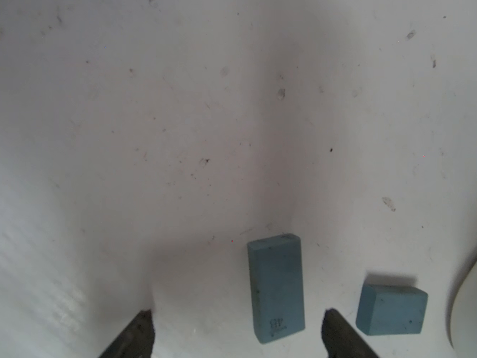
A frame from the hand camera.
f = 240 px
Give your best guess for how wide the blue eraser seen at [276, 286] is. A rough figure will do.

3 cm.

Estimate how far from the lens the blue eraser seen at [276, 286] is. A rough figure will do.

11 cm.

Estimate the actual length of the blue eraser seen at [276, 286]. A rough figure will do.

5 cm.

